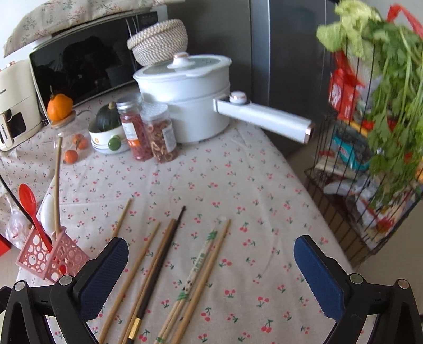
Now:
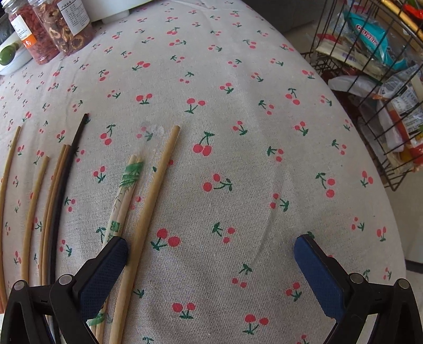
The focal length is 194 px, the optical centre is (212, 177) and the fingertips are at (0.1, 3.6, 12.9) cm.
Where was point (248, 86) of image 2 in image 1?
[266, 201]
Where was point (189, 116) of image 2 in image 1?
[238, 214]
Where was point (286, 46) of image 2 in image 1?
[289, 175]
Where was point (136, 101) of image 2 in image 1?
[212, 205]
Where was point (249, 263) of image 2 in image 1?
[261, 274]
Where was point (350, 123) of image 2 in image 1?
[318, 216]
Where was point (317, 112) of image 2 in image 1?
[298, 212]
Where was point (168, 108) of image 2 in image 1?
[228, 210]
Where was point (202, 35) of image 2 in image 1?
[244, 168]
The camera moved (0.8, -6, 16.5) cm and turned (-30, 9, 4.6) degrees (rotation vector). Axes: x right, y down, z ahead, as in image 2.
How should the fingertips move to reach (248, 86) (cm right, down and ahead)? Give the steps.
Same point in image 1: (266, 201)
Lens distortion: too large to triangulate
Estimated depth: about 14.4 cm
Right of the camera: about 3.0 cm
Down from the camera: about -7.5 cm
Offset = (right, down, depth) - fingertips = (3.0, -7.5, 14.4) - (0.1, 3.6, 12.9) = (2.9, -11.1, 1.5) cm
Between the fingers? no
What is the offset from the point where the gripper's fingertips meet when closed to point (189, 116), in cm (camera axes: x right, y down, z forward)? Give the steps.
Same point in image 1: (238, 214)
Lens distortion: too large to triangulate
Estimated depth: about 13.5 cm
Right of the camera: about -1.6 cm
Down from the camera: about -4.5 cm
Offset = (right, down, depth) - fingertips = (-1.6, -4.5, 13.5) - (0.1, 3.6, 12.9) = (-1.7, -8.1, 0.6) cm
Between the fingers? no
